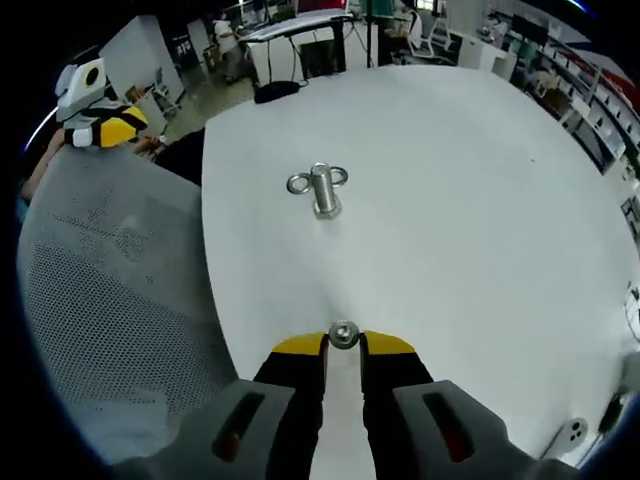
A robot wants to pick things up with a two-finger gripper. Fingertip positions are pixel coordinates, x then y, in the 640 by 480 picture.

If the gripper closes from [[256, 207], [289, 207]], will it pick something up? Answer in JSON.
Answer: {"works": false, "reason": "misses"}

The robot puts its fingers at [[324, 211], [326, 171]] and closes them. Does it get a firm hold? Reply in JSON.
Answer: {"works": true}

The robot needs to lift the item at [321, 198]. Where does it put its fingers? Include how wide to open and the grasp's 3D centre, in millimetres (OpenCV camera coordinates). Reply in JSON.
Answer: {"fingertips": [[304, 196], [344, 185]], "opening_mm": 43, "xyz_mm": [-12, -50, 212]}

